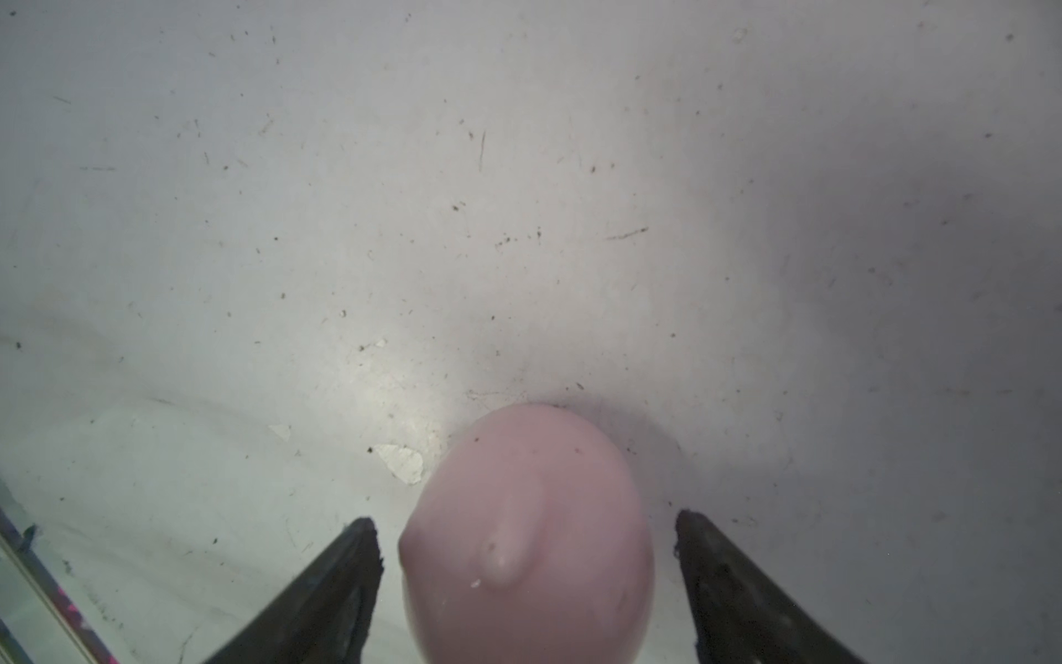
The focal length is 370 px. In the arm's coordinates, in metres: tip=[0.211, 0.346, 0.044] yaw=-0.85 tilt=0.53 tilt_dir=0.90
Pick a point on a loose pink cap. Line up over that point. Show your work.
Loose pink cap: at (525, 540)
Where the gripper would land: (527, 536)
Gap right in the image: about 0.002 m
Gap up in the image: about 0.010 m
Image right, in the arm's axes = (cos(yaw), sin(yaw)) = (cos(-0.85), sin(-0.85)) = (0.660, -0.751)
Image up, in the arm's axes = (-sin(yaw), cos(yaw)) = (0.751, 0.660)
Move = gap right * image right + gap up * image up = 0.002 * (0.660, -0.751) + 0.010 * (0.751, 0.660) = (0.009, 0.005) m
New position = tip + move = (0.211, 0.346) + (0.009, 0.005) = (0.220, 0.351) m
Distance to move = sqrt(0.009^2 + 0.005^2) = 0.010 m
Lined up before the move (within 0.02 m)? 0.010 < 0.02, so yes
